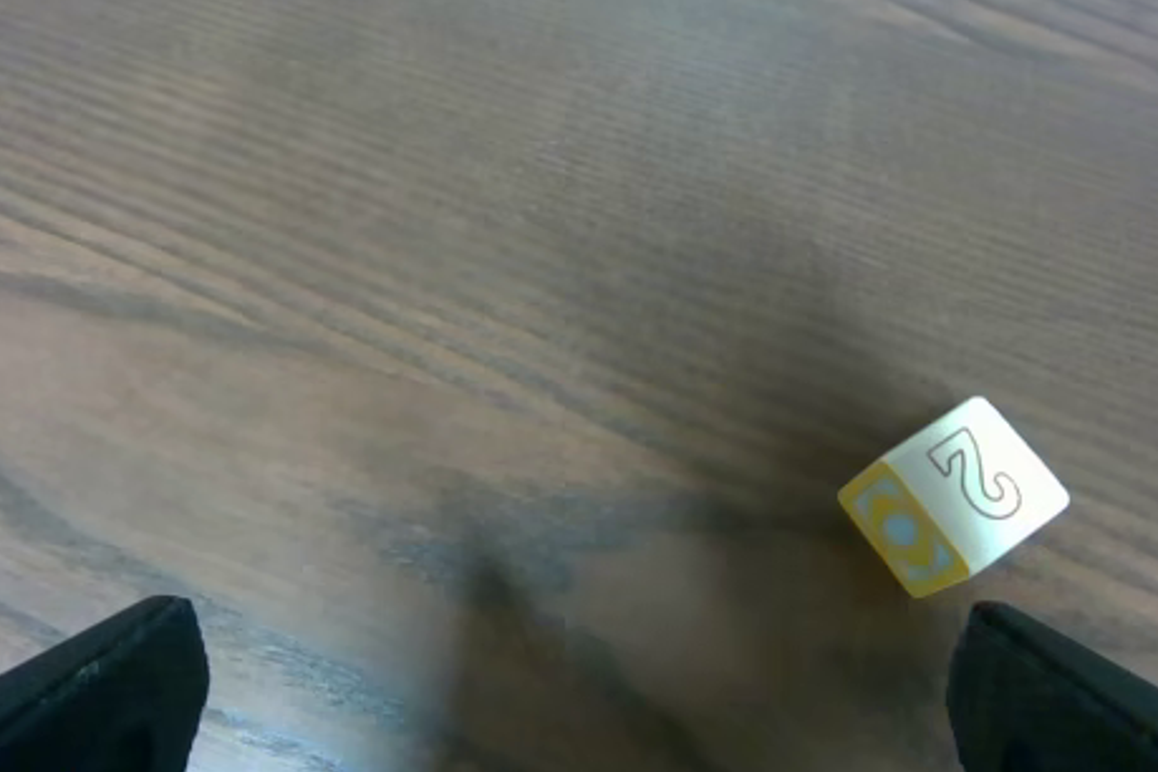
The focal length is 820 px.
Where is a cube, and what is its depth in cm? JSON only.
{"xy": [959, 493], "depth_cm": 17.1}
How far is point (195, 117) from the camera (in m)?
0.246
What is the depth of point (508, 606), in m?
0.187
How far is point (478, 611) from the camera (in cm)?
18.7
